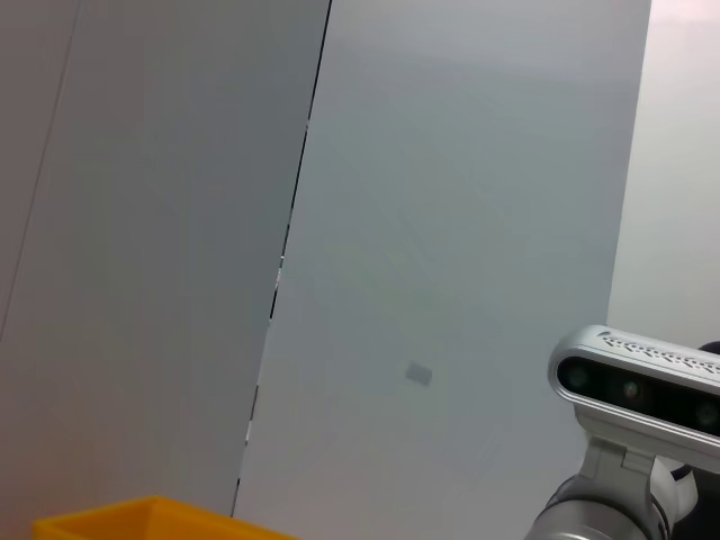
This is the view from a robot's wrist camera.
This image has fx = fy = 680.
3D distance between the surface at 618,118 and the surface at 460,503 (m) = 0.482
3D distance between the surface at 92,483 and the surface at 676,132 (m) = 2.178
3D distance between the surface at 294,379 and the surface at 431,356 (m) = 0.172
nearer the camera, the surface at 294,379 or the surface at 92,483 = surface at 92,483
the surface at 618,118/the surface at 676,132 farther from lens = surface at 676,132
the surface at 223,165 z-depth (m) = 0.719
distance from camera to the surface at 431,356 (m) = 0.814
